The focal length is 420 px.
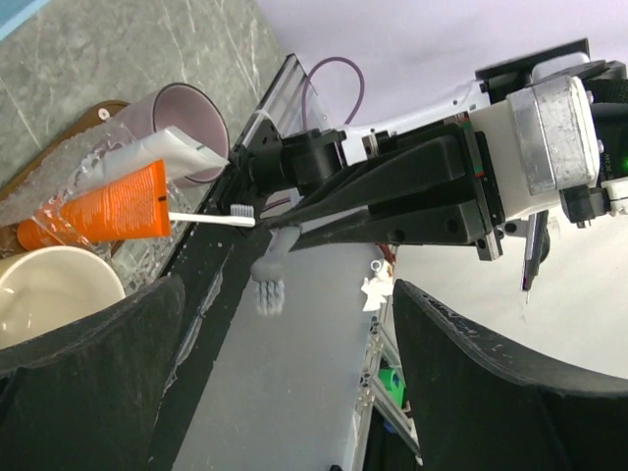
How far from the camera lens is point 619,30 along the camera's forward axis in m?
0.634

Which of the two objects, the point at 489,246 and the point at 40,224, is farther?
the point at 40,224

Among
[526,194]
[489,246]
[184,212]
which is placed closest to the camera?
[526,194]

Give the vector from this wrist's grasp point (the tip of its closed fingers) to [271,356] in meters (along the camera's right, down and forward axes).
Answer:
(-0.052, 0.155, 0.454)

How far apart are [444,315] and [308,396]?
0.614 m

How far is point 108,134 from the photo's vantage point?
0.989ft

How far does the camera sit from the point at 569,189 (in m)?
0.170

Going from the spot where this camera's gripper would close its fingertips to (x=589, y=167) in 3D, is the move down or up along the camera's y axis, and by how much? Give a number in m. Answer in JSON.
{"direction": "up", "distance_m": 0.044}

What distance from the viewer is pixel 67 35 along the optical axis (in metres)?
0.396

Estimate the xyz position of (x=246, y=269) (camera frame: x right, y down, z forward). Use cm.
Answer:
(-9.2, 4.6, 57.9)

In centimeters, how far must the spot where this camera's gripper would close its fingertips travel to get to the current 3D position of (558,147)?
11.7

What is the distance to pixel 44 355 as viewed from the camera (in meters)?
0.078

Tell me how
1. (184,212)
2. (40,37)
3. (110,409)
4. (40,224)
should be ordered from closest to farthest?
(110,409)
(40,224)
(40,37)
(184,212)

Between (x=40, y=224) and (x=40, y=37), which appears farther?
(x=40, y=37)

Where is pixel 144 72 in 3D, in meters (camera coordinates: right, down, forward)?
(-0.192, -0.185, 0.474)

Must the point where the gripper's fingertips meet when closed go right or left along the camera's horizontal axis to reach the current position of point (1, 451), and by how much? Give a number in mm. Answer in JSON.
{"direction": "left", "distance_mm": 37}

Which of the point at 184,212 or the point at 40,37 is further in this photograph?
the point at 184,212

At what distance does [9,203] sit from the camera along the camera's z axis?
283mm

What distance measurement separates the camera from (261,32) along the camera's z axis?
0.699 metres

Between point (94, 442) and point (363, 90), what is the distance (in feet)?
2.620

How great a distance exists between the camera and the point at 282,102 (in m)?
0.719

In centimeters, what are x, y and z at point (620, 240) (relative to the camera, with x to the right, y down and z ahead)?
(82.7, 1.4, 115.1)

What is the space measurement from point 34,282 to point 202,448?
0.936 feet

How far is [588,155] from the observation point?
0.528ft

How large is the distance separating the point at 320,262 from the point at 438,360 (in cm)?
66.4

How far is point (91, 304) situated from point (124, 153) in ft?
0.337

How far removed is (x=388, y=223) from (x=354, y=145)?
0.313 meters
